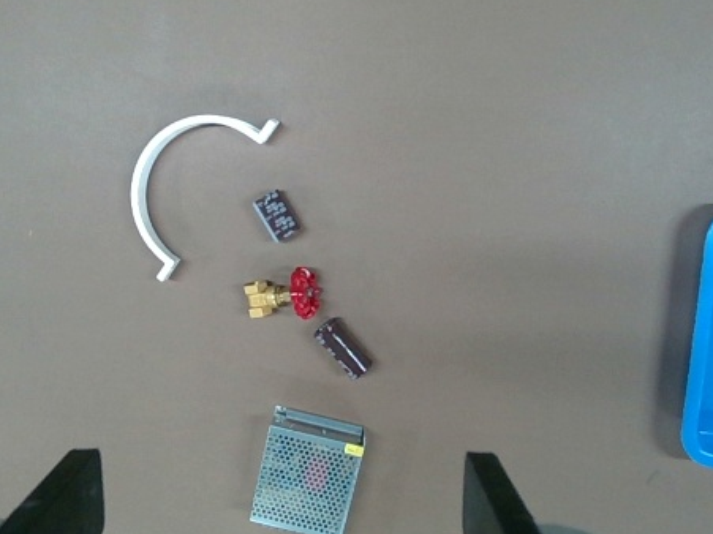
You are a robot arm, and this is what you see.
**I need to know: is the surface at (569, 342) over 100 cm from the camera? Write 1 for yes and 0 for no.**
0

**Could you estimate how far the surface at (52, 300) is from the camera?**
64.4 cm

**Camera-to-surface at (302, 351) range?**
64.9 cm

